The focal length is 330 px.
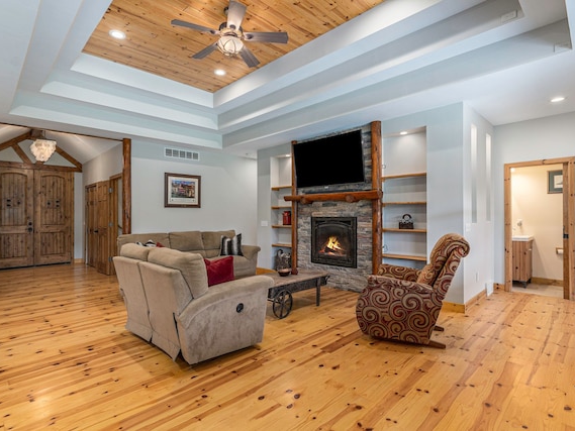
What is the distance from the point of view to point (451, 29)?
322 cm

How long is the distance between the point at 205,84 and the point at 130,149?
2.15 metres

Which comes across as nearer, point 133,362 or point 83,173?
point 133,362

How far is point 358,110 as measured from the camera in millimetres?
4614

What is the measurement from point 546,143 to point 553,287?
2528 mm

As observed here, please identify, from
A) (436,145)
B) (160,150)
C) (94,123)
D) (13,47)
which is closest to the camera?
(13,47)

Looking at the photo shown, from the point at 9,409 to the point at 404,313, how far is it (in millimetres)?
3118

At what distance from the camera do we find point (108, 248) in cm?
700

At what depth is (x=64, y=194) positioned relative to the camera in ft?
28.6

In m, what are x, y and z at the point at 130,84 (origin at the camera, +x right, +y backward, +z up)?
(-2.28, -4.77, 1.92)

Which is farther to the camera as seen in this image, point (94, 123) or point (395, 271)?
point (94, 123)

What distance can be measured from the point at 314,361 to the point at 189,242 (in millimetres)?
4087

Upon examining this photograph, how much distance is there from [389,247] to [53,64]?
5.01 meters

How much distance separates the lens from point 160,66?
464 centimetres

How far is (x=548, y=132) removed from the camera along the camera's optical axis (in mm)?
4992

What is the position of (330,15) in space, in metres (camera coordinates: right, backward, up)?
(0.45, -3.38, 2.06)

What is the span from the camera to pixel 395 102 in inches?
168

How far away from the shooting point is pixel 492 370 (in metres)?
2.69

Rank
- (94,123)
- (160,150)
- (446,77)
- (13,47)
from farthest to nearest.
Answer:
(160,150), (94,123), (446,77), (13,47)

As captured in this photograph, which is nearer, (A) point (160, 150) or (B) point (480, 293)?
(B) point (480, 293)

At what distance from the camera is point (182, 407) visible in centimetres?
218

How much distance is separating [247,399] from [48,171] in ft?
29.0

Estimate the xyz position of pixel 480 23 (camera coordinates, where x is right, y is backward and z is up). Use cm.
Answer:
(179, -305, 178)
